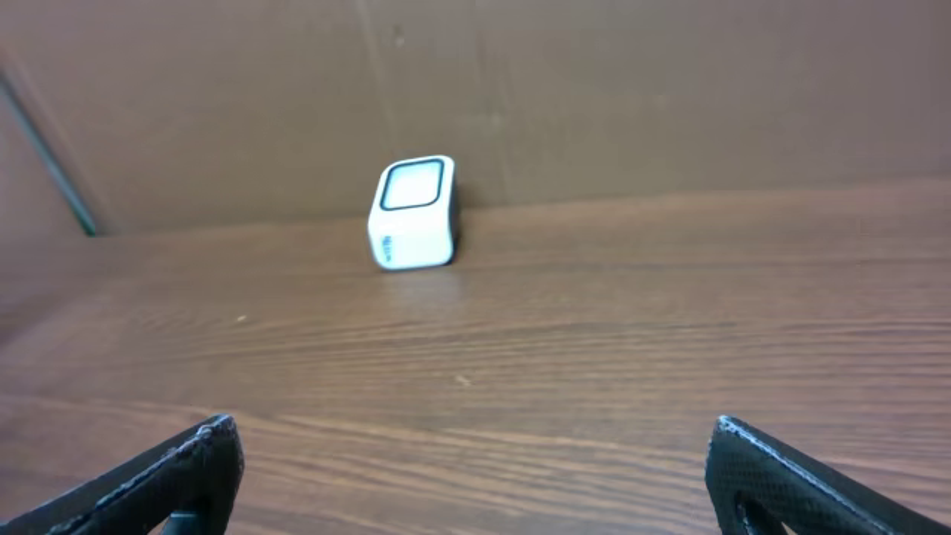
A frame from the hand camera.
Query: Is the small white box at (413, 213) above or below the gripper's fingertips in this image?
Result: above
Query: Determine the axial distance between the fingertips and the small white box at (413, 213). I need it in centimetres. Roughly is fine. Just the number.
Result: 42
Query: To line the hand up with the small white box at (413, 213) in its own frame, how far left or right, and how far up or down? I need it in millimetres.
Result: 65 left, then 94 down
